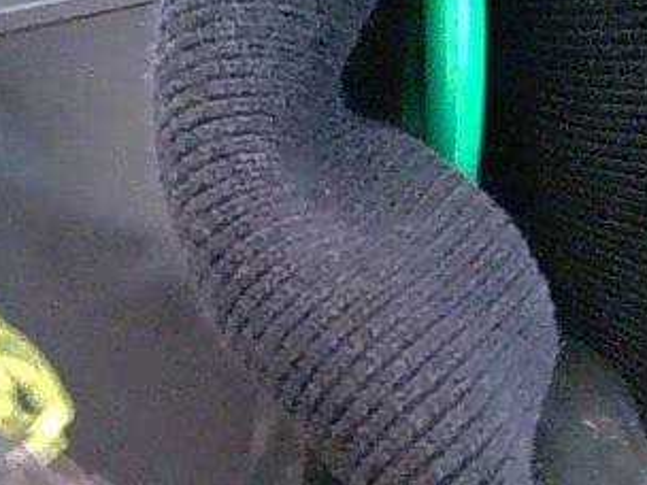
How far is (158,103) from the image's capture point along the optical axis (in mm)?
65

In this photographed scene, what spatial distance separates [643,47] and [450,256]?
0.098ft

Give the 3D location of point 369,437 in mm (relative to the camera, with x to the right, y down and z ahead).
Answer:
(3, 13, 55)

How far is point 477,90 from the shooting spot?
77mm

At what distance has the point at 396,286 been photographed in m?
0.060

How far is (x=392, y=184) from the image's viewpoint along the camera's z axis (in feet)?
0.220

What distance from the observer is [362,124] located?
0.070 m

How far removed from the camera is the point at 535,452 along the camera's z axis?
6.5 cm

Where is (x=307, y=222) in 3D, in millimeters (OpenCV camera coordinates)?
(-1, -1, 62)

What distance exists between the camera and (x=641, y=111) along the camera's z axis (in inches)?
3.14

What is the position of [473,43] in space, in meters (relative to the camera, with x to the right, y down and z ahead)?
(0.013, -0.017, 0.076)

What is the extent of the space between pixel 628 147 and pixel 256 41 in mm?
39

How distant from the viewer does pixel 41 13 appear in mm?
608

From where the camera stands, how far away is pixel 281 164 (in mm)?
63

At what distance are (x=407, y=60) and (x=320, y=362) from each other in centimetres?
3.5

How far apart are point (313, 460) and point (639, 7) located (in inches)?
1.89
